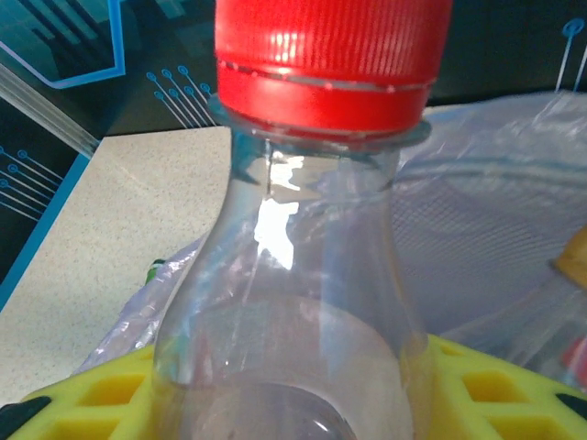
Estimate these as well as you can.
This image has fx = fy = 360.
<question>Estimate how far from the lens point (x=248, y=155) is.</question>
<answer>8.2 cm.</answer>
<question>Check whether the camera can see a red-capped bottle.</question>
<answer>Yes.</answer>
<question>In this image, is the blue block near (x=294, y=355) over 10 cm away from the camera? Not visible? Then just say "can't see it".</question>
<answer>can't see it</answer>
